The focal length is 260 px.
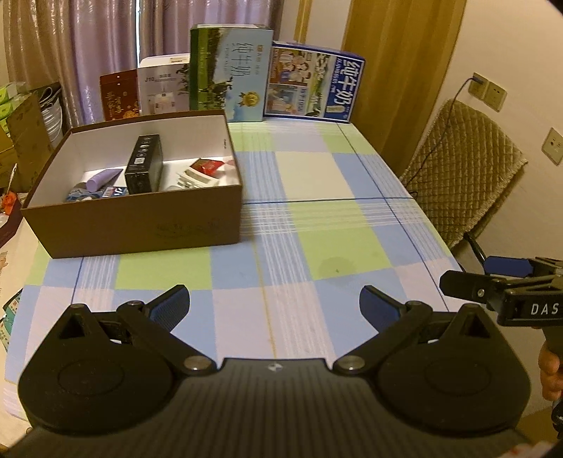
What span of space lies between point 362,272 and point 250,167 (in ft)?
1.045

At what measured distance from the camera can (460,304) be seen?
1.207 ft

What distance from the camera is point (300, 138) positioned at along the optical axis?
67.4 centimetres

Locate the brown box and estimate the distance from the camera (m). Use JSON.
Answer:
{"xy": [141, 226], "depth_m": 0.332}

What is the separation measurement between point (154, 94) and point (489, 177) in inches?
41.39

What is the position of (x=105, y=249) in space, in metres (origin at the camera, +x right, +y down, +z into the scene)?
(-0.264, 0.040, 0.346)

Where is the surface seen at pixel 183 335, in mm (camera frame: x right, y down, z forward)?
(-116, 142, 297)

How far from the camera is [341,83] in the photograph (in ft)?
2.244

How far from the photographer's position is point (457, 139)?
776 mm

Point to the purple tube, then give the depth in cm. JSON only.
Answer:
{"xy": [102, 178], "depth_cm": 42.4}

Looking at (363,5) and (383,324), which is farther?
(363,5)

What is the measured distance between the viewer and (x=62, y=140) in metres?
0.371

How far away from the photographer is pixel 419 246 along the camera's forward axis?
1.503ft

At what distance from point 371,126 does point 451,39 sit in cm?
55.1

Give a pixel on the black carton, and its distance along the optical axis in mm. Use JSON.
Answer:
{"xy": [144, 166], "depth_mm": 395}

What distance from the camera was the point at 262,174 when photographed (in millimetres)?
544

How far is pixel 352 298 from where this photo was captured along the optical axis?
0.367 metres

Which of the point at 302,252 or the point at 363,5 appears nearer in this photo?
the point at 302,252

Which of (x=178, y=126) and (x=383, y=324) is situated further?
(x=178, y=126)

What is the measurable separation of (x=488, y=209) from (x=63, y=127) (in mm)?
2224
